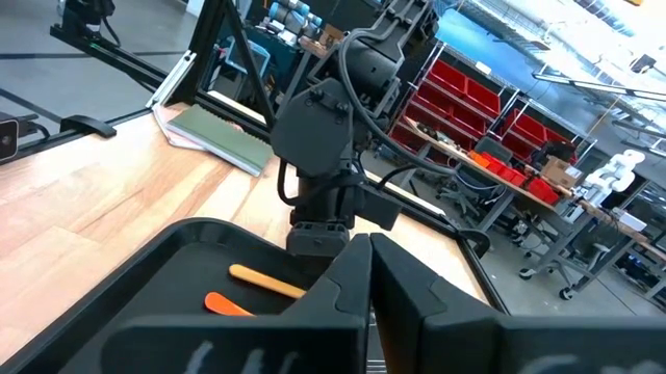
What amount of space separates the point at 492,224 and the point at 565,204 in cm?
98.3

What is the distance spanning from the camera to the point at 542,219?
3662 mm

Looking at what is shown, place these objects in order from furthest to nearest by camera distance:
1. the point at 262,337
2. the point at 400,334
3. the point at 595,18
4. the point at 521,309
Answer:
1. the point at 595,18
2. the point at 521,309
3. the point at 400,334
4. the point at 262,337

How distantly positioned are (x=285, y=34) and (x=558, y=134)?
3.978 meters

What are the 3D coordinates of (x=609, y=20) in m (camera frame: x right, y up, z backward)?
(3.252, 1.983, -3.943)

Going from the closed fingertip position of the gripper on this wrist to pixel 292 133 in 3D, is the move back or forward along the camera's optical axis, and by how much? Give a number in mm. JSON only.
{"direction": "forward", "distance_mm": 149}

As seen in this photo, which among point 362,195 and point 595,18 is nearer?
point 362,195

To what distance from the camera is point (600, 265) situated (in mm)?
3335

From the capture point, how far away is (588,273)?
10.983 ft

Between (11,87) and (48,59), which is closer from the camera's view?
(11,87)

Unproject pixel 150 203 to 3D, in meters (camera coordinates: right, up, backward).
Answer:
(-0.221, -0.019, -0.400)

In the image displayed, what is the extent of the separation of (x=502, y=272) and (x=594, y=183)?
1138 mm

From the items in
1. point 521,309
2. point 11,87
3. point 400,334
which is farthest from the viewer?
point 521,309

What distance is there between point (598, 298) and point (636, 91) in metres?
2.751

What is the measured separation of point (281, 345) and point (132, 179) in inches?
18.09

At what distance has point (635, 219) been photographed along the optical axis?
3.113m

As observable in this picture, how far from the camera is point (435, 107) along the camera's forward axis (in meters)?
4.306

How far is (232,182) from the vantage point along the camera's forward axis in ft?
1.758

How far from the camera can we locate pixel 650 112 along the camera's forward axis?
4613mm

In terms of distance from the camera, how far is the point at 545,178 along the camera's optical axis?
3.491 metres

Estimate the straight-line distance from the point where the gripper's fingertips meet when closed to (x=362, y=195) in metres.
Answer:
0.246

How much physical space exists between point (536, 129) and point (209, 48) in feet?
15.587

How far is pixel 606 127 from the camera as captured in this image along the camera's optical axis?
4.773m

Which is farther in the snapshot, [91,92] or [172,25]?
[172,25]

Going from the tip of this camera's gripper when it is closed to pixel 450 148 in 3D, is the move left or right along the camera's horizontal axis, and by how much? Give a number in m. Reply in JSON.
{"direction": "right", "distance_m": 1.144}

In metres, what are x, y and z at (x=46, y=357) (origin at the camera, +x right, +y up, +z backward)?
(-0.179, -0.106, -0.207)

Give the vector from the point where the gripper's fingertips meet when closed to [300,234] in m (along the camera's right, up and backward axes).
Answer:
(-0.041, -0.023, -0.191)
